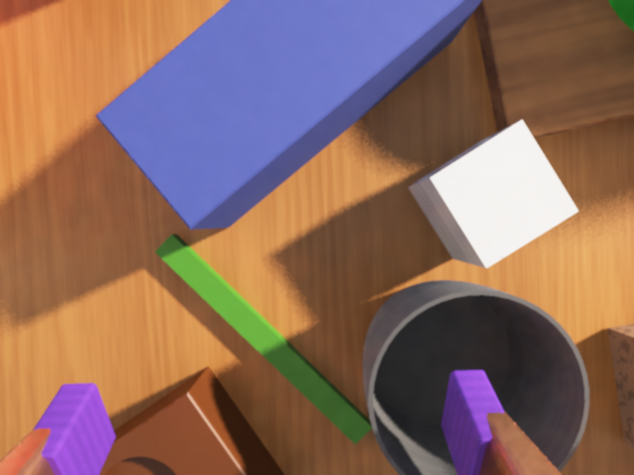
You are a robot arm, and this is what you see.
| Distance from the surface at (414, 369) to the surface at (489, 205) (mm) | 60 mm |
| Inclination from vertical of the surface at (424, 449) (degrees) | 4 deg |
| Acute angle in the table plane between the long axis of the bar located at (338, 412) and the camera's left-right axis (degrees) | 44 deg |
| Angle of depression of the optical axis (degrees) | 88 deg |
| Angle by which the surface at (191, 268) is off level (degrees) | 0 deg |
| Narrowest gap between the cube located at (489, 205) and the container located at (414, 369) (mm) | 5 mm |
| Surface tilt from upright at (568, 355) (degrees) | 0 deg |
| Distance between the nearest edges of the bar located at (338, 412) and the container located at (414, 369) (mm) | 8 mm |
